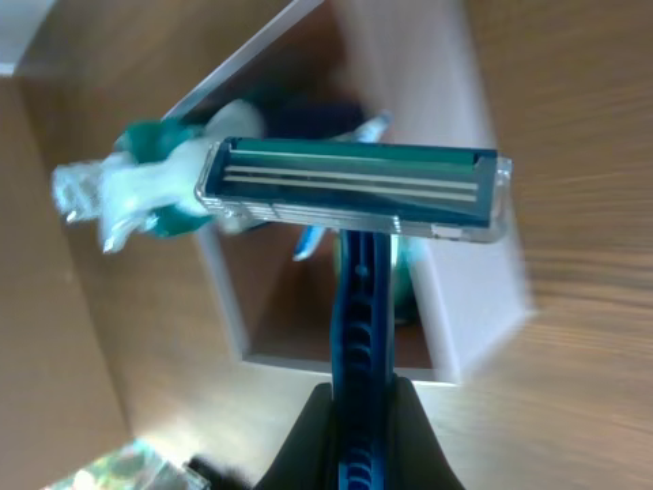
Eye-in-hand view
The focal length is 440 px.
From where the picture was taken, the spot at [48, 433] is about 933 millimetres away.
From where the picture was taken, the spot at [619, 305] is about 223 millimetres away.
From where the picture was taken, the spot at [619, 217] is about 213 millimetres away.
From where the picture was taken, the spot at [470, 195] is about 66 millimetres away.
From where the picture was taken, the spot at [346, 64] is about 307 millimetres away.
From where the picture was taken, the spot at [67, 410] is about 957 millimetres away.
